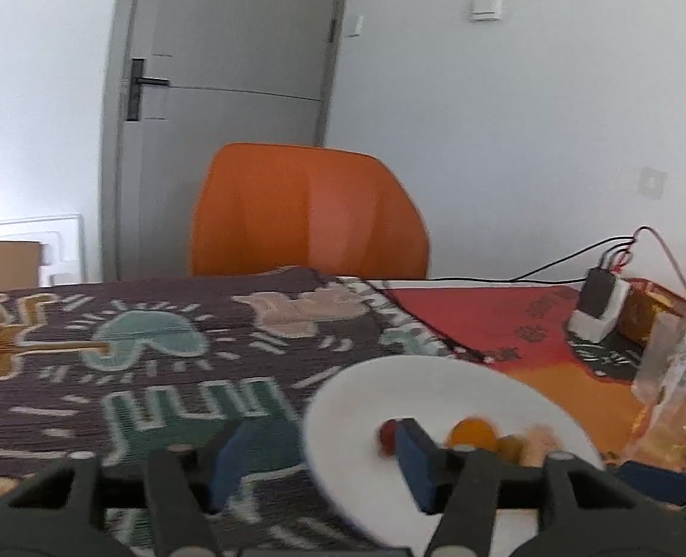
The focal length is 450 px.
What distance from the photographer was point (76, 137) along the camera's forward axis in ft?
4.416

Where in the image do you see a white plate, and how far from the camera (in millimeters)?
(437, 383), 345 millimeters

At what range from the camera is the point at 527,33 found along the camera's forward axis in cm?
89.3

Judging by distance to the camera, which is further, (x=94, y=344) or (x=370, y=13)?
(x=370, y=13)

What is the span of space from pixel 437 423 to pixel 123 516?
23.4cm

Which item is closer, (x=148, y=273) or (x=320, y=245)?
(x=320, y=245)

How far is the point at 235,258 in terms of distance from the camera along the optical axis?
29.48 inches

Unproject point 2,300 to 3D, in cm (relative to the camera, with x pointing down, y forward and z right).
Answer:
(1.5, 39.5, -38.2)

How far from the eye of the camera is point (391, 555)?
5.7cm

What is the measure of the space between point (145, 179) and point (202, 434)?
148.4 cm

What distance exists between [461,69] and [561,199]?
48.4cm

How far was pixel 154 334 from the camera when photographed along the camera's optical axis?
391mm

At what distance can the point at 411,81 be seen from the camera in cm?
129.9

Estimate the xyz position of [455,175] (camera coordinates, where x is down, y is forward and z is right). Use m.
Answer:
(-0.284, 1.172, 0.306)

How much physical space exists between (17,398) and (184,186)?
1463 millimetres

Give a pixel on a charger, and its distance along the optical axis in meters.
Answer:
[598,306], 0.580 meters

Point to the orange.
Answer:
[473, 434]

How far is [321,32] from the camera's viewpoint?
5.354 feet

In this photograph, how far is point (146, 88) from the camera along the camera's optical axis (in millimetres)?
1406

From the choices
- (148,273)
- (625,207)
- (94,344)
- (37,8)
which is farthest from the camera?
(148,273)
